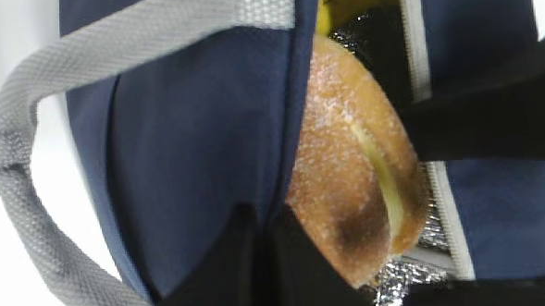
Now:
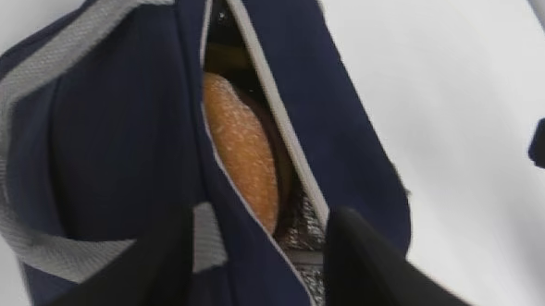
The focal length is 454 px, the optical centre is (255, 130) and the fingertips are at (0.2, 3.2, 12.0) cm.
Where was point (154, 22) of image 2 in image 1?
[252, 57]
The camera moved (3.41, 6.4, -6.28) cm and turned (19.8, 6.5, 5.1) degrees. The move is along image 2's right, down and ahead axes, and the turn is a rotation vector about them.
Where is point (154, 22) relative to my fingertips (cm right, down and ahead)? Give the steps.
Same point in image 1: (252, 57)
Lens distortion: small
Without the rotation = (252, 57) rotated by (-19.8, -6.5, -5.1) degrees = (200, 218)
Parallax in y = 218 - 22 = 196 px
Pixels from centre = 218 - 130 = 88 px
Depth = (focal length * move down - pixels from centre * move ahead) / parallax = (454 * 6.4 - 88 * (-6.28)) / 196 = (2905.6 - (-552.64)) / 196 = 3458.24 / 196 = 17.6 cm
Right of the camera = (x - centre x) * depth / focal length = (154 - 255) * 17.6 / 454 = -3.9 cm
Down from the camera = (y - centre y) * depth / focal length = (22 - 130) * 17.6 / 454 = -4.2 cm
Offset = (right, down, depth) - fingertips = (-3.9, -4.2, 17.6) - (0.2, 3.2, 12.0) = (-4.1, -7.4, 5.6) cm
Between the fingers? no
